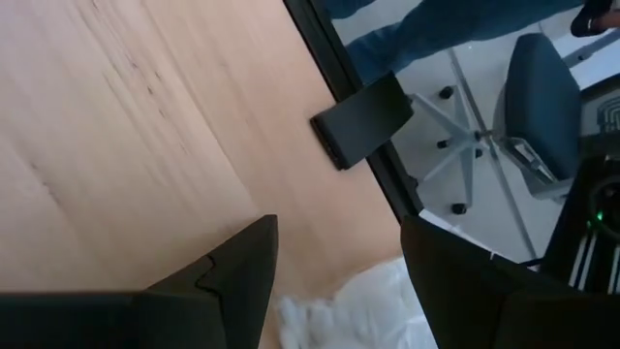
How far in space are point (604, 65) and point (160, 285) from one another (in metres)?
1.77

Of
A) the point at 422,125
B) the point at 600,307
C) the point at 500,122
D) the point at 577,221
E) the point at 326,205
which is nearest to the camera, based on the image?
the point at 600,307

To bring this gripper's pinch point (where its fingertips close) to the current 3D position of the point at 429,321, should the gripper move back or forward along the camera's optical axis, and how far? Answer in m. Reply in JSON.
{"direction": "back", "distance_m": 0.022}

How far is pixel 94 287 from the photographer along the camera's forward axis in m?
0.08

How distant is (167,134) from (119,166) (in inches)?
0.63

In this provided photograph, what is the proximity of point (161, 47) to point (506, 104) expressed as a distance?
1257mm

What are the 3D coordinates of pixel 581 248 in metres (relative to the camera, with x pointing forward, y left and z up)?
(0.237, -0.205, -0.054)

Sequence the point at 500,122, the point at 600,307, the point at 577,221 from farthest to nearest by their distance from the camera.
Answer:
the point at 500,122 > the point at 577,221 > the point at 600,307

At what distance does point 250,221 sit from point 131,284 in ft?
0.12

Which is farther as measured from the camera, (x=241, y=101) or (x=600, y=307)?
(x=241, y=101)

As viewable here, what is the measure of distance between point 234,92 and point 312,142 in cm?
3.5

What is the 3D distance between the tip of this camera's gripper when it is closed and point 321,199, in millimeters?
18

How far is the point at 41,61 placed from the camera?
0.08 metres

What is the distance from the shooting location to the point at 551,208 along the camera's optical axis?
2301mm

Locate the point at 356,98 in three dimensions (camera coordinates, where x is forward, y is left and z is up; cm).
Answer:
(12.9, -1.8, 3.3)

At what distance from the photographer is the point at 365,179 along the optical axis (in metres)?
0.14

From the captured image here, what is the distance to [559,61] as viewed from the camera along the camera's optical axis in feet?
4.11

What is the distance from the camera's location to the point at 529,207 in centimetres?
208.3

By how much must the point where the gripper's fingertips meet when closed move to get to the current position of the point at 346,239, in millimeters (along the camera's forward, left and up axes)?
(16, -3, -6)

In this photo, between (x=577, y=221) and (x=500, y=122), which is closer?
(x=577, y=221)

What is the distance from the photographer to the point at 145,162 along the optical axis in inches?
3.51

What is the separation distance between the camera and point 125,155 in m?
0.09

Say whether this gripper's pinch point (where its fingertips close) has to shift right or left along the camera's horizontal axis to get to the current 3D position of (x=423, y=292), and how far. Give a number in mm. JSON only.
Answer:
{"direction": "right", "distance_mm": 22}

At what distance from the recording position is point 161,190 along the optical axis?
90 millimetres

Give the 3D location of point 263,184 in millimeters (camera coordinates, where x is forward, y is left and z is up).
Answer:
(109, 17, -2)

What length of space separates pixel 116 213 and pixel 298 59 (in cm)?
8.6

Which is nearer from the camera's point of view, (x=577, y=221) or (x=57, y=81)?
(x=57, y=81)
